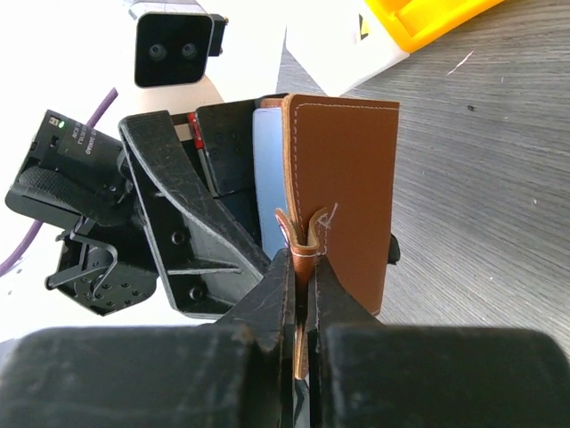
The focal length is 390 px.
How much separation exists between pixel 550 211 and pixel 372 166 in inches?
4.98

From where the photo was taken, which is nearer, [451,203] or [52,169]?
[52,169]

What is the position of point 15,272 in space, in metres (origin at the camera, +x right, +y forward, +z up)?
(-0.217, 0.324, -0.047)

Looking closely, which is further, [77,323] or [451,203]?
[77,323]

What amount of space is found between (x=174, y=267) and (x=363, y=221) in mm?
98

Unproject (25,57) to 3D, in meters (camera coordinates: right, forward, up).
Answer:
(-0.384, 0.596, 0.232)

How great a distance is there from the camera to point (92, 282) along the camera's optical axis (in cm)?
30.0

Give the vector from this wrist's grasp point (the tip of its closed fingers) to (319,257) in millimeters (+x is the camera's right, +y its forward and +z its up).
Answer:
(4, -20, 3)

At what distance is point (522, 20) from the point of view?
211mm

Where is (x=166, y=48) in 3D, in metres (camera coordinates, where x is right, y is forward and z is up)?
(-0.062, 0.205, 0.086)

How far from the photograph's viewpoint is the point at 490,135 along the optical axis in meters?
0.23

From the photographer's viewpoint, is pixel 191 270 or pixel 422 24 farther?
pixel 422 24

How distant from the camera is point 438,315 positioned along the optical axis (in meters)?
0.26

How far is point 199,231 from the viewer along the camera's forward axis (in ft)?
0.59

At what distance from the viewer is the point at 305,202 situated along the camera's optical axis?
123 millimetres

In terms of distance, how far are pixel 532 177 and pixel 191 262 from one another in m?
0.19

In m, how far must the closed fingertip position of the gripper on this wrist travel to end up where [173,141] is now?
0.08

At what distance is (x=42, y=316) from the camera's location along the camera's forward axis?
0.32 m

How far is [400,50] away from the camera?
266 mm

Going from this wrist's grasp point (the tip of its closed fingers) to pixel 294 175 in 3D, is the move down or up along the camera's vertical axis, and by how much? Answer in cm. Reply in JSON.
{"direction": "up", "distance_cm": 2.9}

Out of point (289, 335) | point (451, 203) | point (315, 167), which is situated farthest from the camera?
point (451, 203)

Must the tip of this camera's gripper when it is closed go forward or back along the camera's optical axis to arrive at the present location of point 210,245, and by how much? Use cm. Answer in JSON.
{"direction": "forward", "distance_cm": 3.0}

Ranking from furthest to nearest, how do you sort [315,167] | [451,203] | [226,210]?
[451,203], [226,210], [315,167]

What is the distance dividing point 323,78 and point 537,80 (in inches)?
7.93

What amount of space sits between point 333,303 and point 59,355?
6.5 centimetres

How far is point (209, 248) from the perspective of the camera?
18.0 centimetres

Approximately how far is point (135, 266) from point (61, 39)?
0.49 meters
